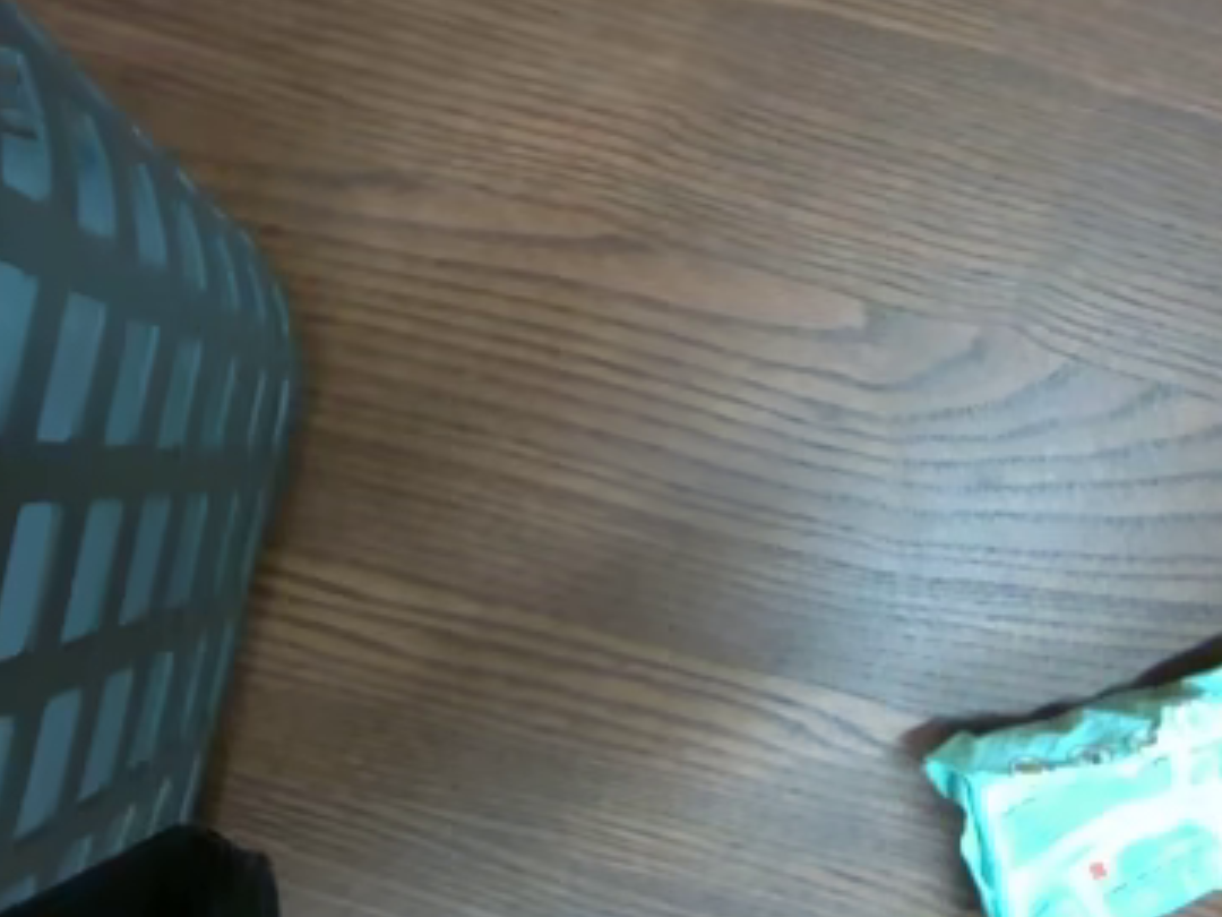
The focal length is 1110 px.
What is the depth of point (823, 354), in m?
0.353
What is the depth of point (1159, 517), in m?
0.359
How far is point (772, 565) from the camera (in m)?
0.352
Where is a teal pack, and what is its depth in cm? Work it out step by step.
Position in the image: (1128, 799)
Edge pixels: (1095, 701), (1160, 916)
Apparent size = sqrt((1160 - 1095)^2 + (916 - 701)^2) = 225 px
True size: about 6.9 cm
Depth = focal length * true size / apparent size = 1110 * 6.9 / 225 = 34.0 cm
